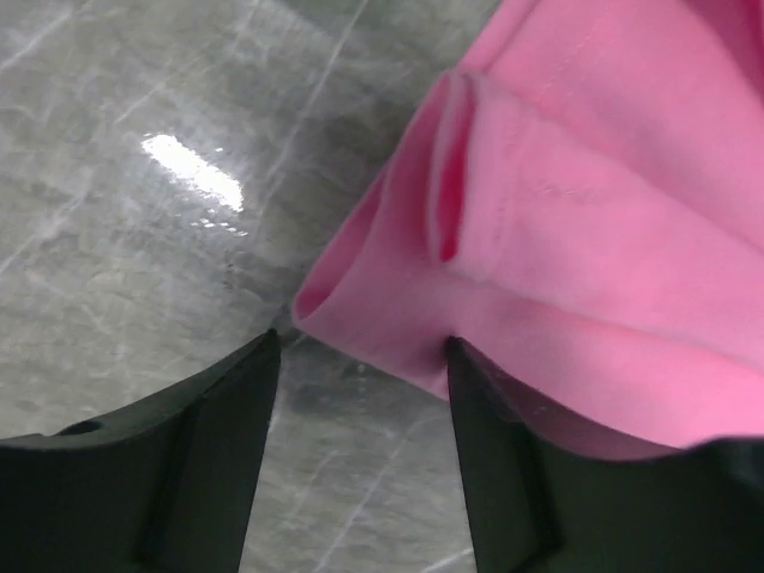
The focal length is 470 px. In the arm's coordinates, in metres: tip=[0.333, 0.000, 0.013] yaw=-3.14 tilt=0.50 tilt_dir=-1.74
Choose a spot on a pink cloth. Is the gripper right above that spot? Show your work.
Pink cloth: at (555, 131)
Going straight down, the gripper lands at: (361, 345)
Error right in the picture: about 0.050 m
Error up in the picture: about 0.066 m
Picture right, in the arm's axes = (cos(yaw), sin(yaw)) = (cos(-3.14), sin(-3.14)) = (-1.000, -0.002)
Picture up, in the arm's axes = (-sin(yaw), cos(yaw)) = (0.002, -1.000)
Move = error right * picture right + error up * picture up = 0.050 * (-1.000, -0.002) + 0.066 * (0.002, -1.000) = (-0.050, -0.066) m
Target = tip + move = (0.333, 0.000) + (-0.050, -0.066) = (0.283, -0.066) m
Length of the move = sqrt((-0.050)^2 + (-0.066)^2) = 0.083 m
Lined up (within 0.02 m)? 0.083 >= 0.02, so no
